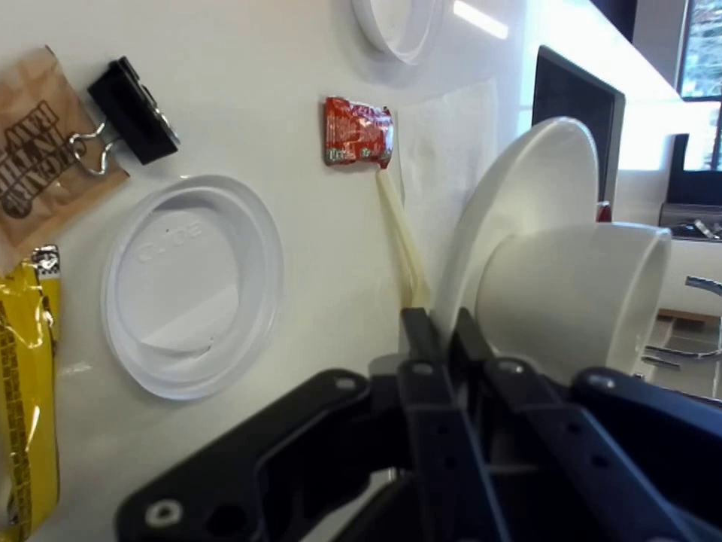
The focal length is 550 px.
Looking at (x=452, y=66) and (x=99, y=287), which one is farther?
(x=452, y=66)

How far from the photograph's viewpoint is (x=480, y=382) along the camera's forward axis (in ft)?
0.43

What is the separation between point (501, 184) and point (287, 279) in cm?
14.6

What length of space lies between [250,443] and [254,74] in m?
0.20

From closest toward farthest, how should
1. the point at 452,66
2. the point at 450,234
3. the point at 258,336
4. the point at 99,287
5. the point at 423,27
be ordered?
the point at 99,287 < the point at 258,336 < the point at 423,27 < the point at 452,66 < the point at 450,234

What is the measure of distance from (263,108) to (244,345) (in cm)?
11.2

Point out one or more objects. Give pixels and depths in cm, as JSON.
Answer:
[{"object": "plate", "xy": [519, 181], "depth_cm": 19.1}, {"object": "yellow packet", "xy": [13, 376], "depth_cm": 16.6}, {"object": "cup", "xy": [555, 289], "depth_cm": 18.1}, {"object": "binder clip", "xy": [134, 111], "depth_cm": 18.9}]

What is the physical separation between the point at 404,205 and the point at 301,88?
128 mm

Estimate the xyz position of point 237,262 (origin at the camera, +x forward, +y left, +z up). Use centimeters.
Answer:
(25.5, 5.8, 0.4)

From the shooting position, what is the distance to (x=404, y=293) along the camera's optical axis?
40.2cm

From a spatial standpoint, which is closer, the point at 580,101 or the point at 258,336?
the point at 258,336

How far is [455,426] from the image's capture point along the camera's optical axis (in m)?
0.10

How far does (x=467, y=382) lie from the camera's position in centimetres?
14.0

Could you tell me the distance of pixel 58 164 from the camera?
0.575ft

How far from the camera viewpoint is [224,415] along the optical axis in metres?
0.26

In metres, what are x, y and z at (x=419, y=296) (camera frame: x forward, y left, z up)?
(0.414, -0.043, -0.019)

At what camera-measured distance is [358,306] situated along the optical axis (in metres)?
0.35

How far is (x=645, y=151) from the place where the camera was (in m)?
1.26
